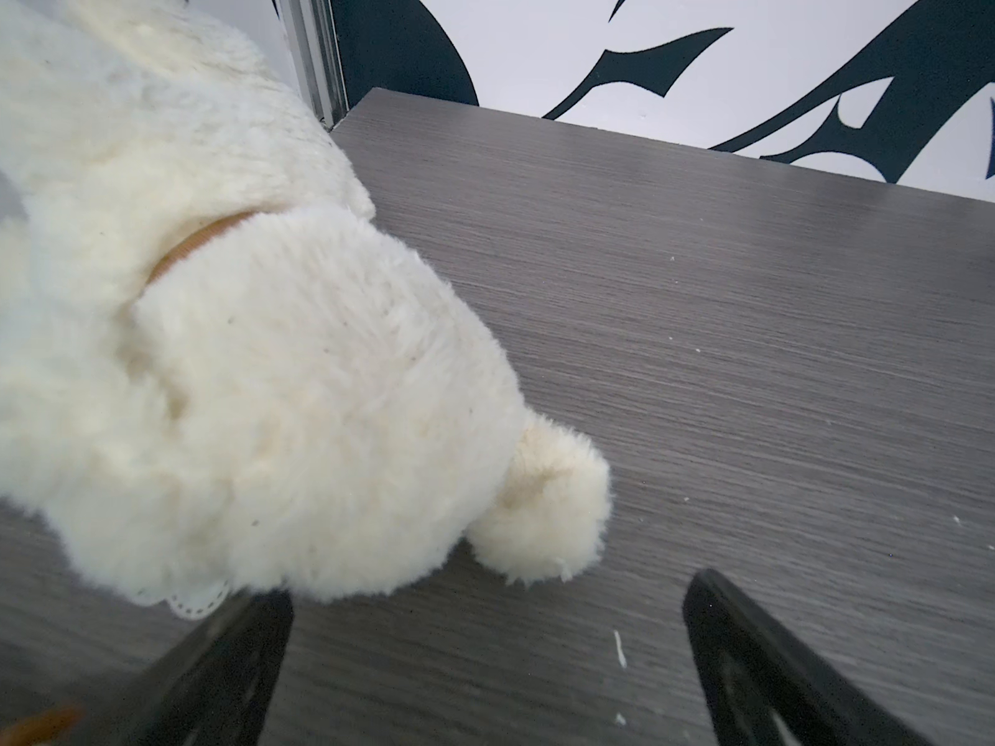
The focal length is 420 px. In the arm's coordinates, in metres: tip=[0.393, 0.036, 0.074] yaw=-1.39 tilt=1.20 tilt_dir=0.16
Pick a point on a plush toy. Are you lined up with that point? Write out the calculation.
Plush toy: at (207, 388)
Spot straight below the gripper: (464, 649)
Error right in the picture ≈ -0.056 m
Error up in the picture ≈ 0.026 m
Picture right, in the arm's axes = (cos(yaw), sin(yaw)) = (cos(-1.39), sin(-1.39)) = (0.180, -0.984)
Picture up, in the arm's axes = (-sin(yaw), cos(yaw)) = (0.984, 0.180)
Move = error right * picture right + error up * picture up = -0.056 * (0.180, -0.984) + 0.026 * (0.984, 0.180) = (0.016, 0.060) m
New position = tip + move = (0.393, 0.036) + (0.016, 0.060) = (0.409, 0.096) m
Distance to move = sqrt(0.016^2 + 0.060^2) = 0.062 m
Lined up (within 0.02 m)? 0.062 >= 0.02, so no
